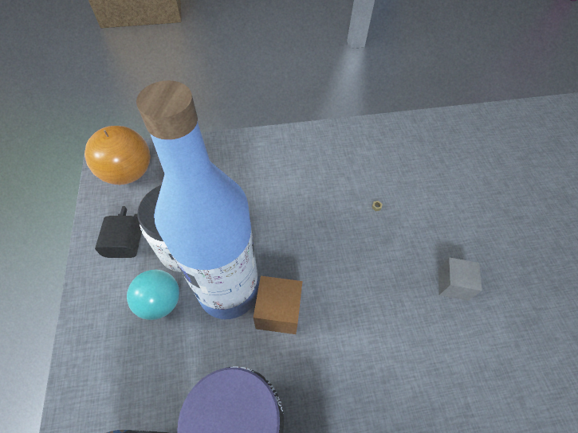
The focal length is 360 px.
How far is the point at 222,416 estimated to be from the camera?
282 mm

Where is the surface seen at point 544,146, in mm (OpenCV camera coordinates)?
(421, -115, 596)

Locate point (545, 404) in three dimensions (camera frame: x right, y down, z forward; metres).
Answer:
(0.279, 0.205, 0.397)

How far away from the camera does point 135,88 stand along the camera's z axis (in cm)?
178.6

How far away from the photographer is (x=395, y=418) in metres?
0.387

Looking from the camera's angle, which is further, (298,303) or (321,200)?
(321,200)

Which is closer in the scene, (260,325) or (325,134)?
(260,325)

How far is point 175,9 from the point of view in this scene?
6.623ft

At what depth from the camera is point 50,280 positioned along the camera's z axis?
1.265 meters

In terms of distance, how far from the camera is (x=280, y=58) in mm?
1938

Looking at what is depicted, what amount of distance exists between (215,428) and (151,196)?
0.247 metres

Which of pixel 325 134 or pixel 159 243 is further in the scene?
pixel 325 134

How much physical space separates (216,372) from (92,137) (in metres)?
0.364

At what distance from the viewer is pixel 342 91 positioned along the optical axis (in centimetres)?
181.0

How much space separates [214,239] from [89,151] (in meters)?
0.310

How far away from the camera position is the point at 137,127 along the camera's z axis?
5.414ft

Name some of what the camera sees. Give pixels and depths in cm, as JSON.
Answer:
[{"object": "bottle", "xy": [199, 206], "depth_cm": 25.6}, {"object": "ball", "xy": [153, 294], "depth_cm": 39.6}, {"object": "block", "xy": [277, 305], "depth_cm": 39.9}, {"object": "charger", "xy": [119, 236], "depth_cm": 45.5}]

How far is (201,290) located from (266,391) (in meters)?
0.116
